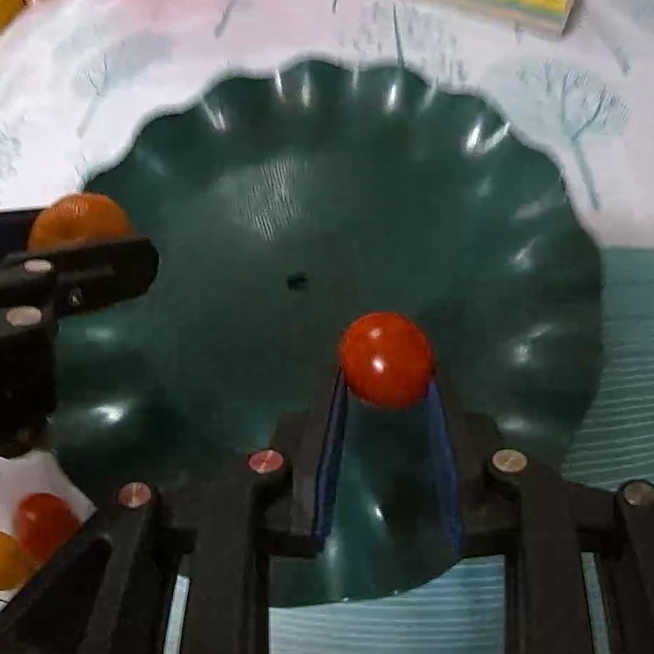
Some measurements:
1. Seen from the camera, which direction should I sweep my arm to get from the small red tomato located at (384, 354) over to the small orange fruit located at (79, 219): right or left?
Left
2. If the small orange fruit located at (79, 219) were pushed a little toward the left edge of the frame, would it get farther from the centre?
Yes
